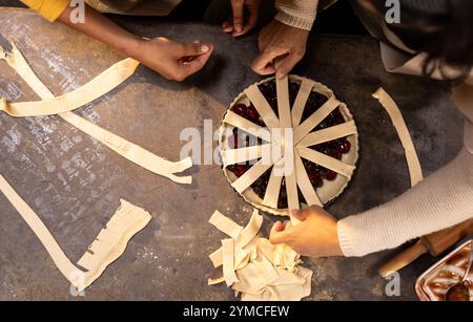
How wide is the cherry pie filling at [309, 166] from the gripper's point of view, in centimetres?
That'd be about 22.2 centimetres.
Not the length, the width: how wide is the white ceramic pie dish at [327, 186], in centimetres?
It measures about 26.0 centimetres.
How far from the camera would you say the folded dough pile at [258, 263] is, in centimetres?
131.5 centimetres or so.
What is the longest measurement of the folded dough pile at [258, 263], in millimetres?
225 millimetres or so.
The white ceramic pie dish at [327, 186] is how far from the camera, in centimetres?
134.1 centimetres from the camera.
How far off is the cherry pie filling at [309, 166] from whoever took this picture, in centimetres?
The depth is 133.2 centimetres.
